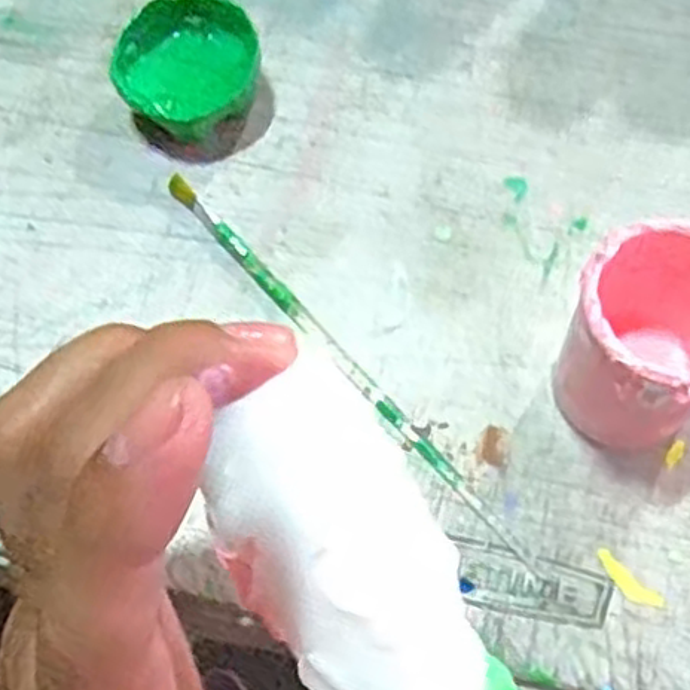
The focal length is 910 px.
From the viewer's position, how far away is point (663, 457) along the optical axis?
0.294m

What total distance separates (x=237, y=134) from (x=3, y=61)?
10.7 centimetres

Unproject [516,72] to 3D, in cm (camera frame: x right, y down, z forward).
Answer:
(6.9, -10.9, 36.3)

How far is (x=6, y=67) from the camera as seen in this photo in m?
0.372

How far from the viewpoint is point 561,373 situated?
0.987 feet

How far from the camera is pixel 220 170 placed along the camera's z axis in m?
0.345

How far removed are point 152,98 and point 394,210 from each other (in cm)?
10.0

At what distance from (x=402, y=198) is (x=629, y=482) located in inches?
5.09

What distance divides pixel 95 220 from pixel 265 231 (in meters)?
0.065

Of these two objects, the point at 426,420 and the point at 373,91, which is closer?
the point at 426,420

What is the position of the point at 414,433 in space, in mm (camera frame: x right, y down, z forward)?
(23, 29, 297)

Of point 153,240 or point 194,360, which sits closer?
point 194,360

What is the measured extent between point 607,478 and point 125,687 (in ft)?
0.611

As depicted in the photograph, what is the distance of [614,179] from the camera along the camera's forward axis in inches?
13.45

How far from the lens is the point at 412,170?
0.344m

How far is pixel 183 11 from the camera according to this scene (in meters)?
0.349

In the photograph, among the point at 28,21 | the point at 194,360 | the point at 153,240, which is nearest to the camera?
the point at 194,360

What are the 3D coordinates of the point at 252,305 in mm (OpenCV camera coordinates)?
(-33, -14, 319)

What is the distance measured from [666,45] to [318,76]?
0.465 ft

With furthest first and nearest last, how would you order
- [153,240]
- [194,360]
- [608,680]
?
1. [153,240]
2. [608,680]
3. [194,360]

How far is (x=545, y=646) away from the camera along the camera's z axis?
273mm

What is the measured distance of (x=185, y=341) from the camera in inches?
6.70

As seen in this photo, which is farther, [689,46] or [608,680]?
[689,46]
